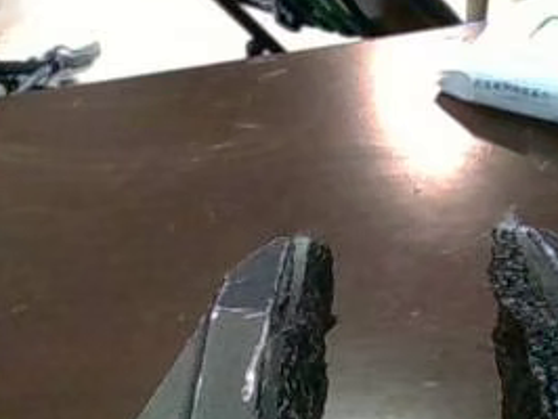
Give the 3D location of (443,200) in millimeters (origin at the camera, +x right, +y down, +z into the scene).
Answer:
(83, -5, 429)

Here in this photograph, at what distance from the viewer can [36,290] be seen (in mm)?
456

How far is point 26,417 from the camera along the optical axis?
0.384 m

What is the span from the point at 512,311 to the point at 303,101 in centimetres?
44.4

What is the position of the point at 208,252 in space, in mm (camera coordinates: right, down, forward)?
(-36, 22, 444)

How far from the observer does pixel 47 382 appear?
0.398 meters

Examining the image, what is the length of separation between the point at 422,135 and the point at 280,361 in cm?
40.5

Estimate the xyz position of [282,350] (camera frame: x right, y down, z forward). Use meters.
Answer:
(0.000, 0.014, 0.085)

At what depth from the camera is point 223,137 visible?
527 millimetres

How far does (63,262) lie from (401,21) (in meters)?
0.402

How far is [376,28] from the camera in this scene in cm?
76.9

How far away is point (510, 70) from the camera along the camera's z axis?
45.9 centimetres

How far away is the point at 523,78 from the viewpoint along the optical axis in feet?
1.479

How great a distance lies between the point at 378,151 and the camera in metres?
0.474

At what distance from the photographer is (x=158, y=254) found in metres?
0.454
